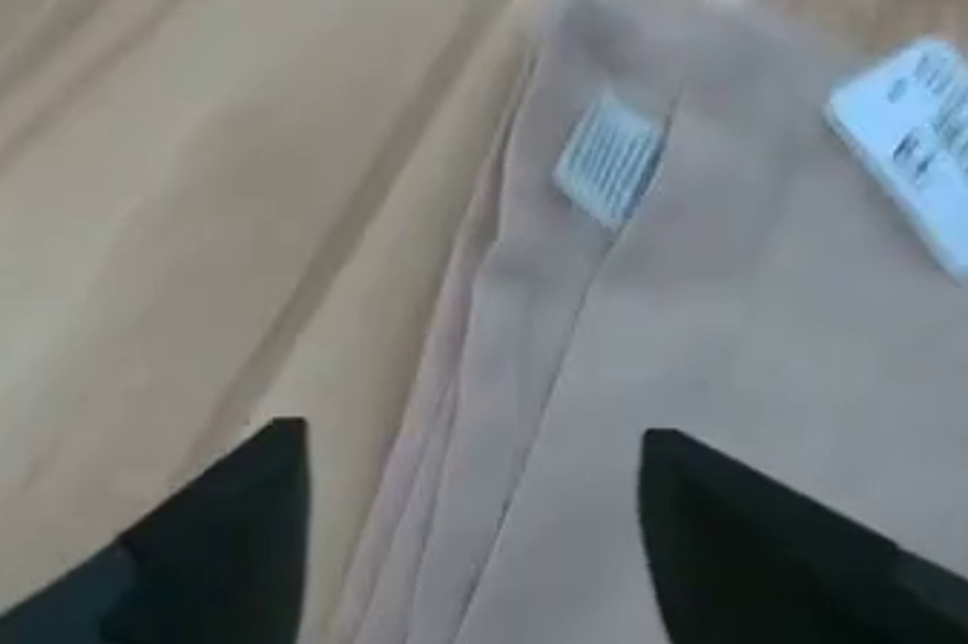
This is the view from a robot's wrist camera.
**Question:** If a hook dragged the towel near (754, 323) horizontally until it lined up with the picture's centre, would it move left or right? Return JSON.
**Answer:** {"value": "left"}

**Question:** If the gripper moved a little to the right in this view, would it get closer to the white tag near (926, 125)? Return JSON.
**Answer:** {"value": "yes"}

